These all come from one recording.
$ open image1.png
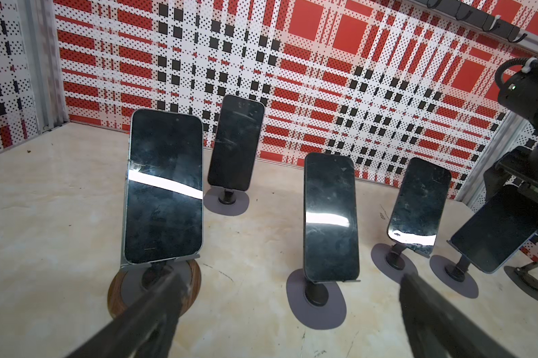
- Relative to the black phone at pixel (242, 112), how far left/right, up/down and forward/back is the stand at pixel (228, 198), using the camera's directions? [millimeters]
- 38 mm left, 140 mm down, 55 mm forward
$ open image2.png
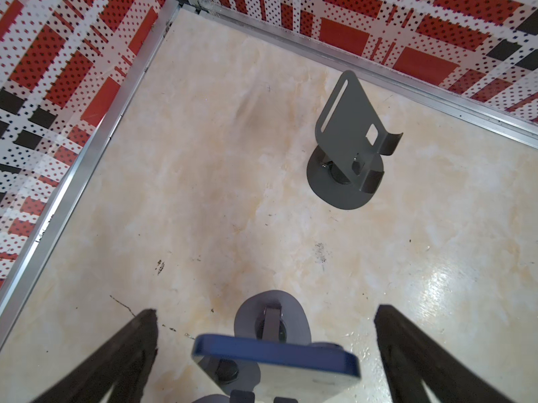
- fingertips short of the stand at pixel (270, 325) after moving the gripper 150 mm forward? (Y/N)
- N
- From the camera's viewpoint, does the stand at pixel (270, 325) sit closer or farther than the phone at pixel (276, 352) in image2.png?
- Farther
